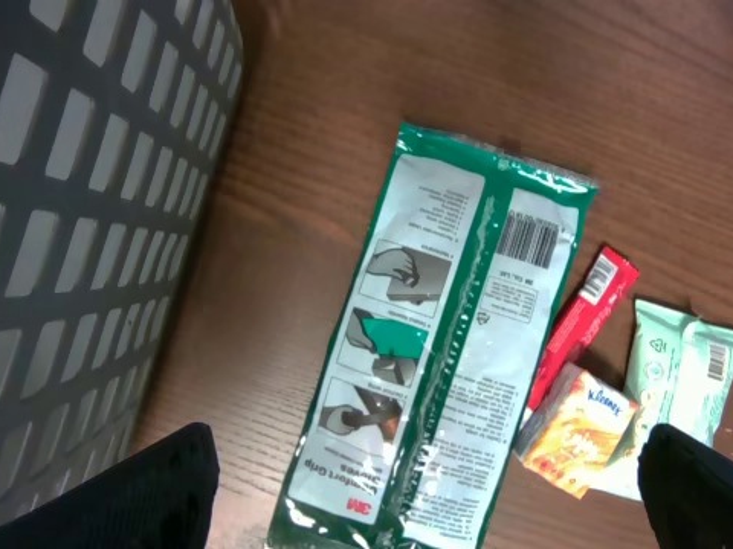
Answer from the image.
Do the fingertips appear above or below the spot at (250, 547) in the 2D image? Above
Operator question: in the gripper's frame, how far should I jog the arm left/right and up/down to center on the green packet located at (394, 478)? 0.020 metres to the left; 0.186 metres down
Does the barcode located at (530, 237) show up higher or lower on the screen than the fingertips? Higher
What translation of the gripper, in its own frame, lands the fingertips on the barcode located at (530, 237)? 0.069 metres to the right; 0.050 metres down; 0.235 metres forward
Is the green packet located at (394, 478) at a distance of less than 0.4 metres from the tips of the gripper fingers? Yes
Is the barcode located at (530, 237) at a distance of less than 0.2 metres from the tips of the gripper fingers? No
